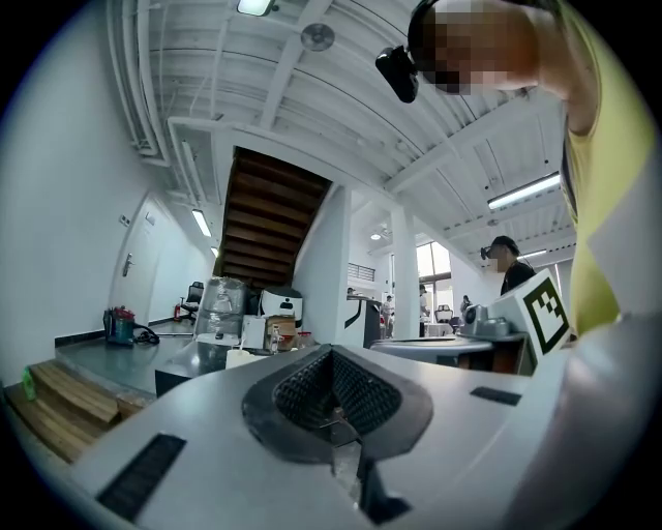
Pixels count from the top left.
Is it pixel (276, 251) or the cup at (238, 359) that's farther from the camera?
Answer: Pixel (276, 251) is further away.
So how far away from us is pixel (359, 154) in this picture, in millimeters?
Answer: Close to 1640 millimeters.
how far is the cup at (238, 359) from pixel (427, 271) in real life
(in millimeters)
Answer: The distance is about 7375 millimeters.
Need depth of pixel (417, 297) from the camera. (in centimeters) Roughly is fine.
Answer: 177 centimeters, roughly.
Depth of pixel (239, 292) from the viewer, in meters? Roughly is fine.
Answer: I'd say 1.77 meters.
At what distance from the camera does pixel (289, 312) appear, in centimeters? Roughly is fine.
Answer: Approximately 191 centimeters.
